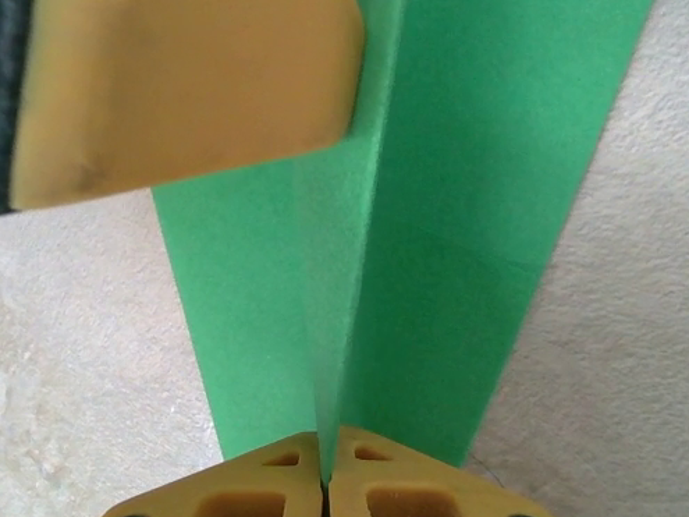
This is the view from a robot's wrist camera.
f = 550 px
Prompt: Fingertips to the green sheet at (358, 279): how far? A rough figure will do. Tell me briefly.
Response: The gap between the jaw tips and the green sheet at (358, 279) is about 3cm.

